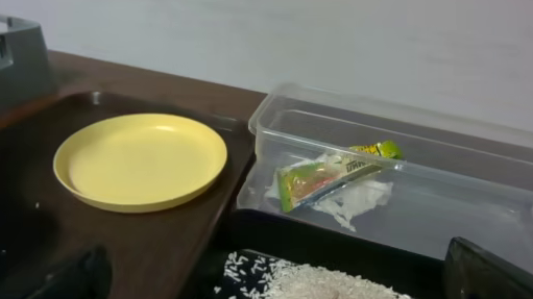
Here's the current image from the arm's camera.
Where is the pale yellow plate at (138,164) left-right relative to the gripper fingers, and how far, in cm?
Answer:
15.5 to the left
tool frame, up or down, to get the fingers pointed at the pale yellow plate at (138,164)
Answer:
down
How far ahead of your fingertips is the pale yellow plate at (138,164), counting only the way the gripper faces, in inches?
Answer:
10.9
